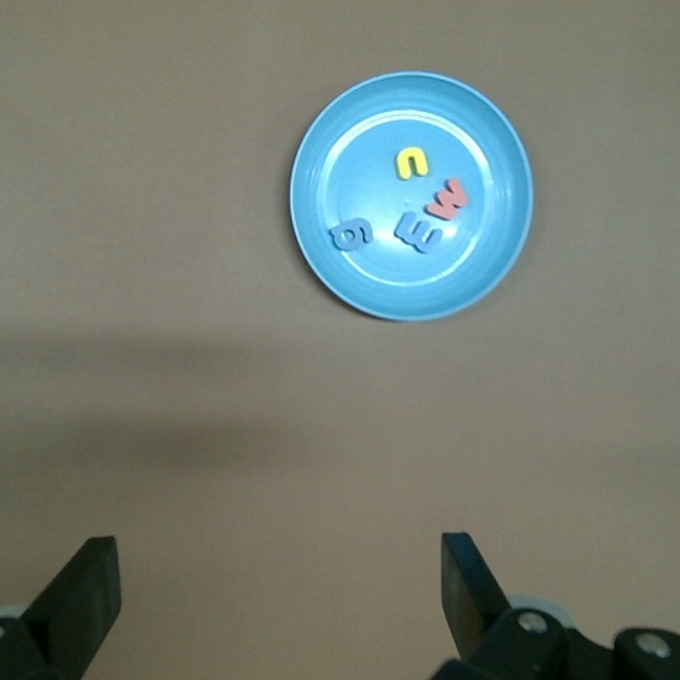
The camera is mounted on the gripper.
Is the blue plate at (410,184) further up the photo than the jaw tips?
yes
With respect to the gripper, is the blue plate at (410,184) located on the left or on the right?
right
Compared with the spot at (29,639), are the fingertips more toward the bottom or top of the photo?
top
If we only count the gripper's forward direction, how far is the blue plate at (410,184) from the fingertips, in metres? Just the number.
0.315
